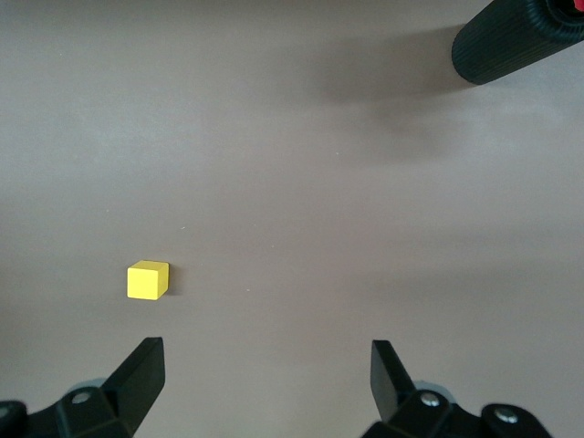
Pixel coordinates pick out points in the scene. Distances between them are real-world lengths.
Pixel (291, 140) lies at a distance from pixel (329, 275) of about 233 millimetres.
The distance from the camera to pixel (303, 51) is 549 millimetres.
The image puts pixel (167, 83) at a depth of 560 millimetres.
